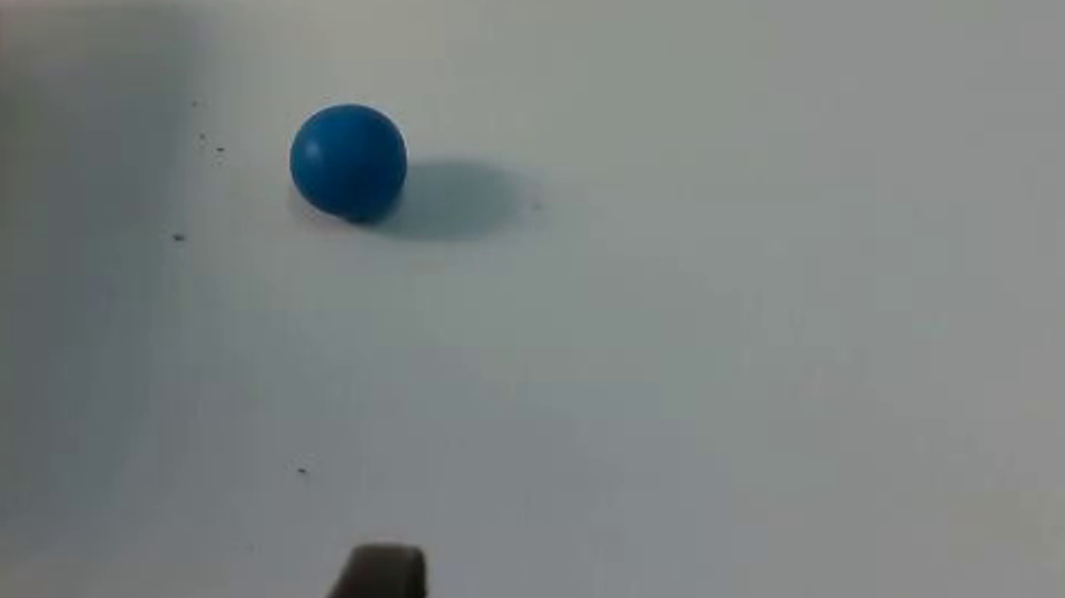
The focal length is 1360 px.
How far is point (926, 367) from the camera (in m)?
0.468
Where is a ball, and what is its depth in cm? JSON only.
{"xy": [349, 160], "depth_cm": 49.2}
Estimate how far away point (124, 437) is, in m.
0.464
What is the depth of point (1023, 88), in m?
0.556
